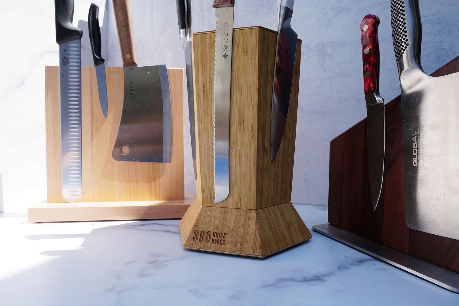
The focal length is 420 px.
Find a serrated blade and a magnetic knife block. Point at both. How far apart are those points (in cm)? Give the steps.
Serrated blade: pixel (222, 100), depth ≈ 51.8 cm
Magnetic knife block: pixel (249, 155), depth ≈ 51.7 cm
Difference in the image plane ≈ 7.5 cm
Depth difference = 51.8 - 51.7 = 0.1 cm
Total distance = sqrt(difference in the image plane^2 + depth difference^2) = sqrt(7.5^2 + 0.1^2) = 7.5 cm
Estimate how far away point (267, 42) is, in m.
0.51
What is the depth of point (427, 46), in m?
0.69
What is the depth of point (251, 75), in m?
0.51
